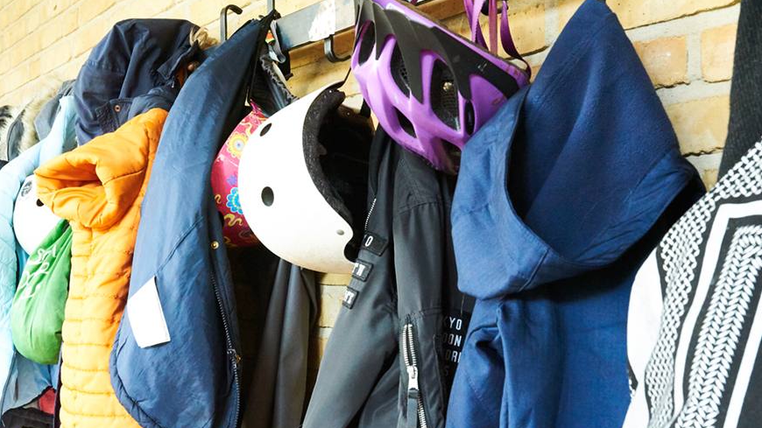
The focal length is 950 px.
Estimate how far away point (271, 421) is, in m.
1.415
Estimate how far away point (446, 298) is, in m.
1.127
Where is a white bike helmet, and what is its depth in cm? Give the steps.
Position in the image: (308, 180)
Opposite edges: (305, 266), (315, 91)
Size in the image = √((315 − 305)² + (266 − 91)²) = 175 px
Physical size ≈ 22.0 cm
Distance from the camera = focal length × physical size ÷ size in the image = 950 × 22.0 ÷ 175 = 119.4 cm
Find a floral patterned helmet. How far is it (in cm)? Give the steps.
Position in the image: (231, 181)
Opposite edges: (229, 244), (252, 104)
Size in the image = √((252 − 229)² + (244 − 104)²) = 142 px
Physical size ≈ 19.9 cm
Distance from the camera = focal length × physical size ÷ size in the image = 950 × 19.9 ÷ 142 = 133.1 cm
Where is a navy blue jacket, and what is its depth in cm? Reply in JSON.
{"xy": [188, 287], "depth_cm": 127.0}
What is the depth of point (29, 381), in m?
1.741
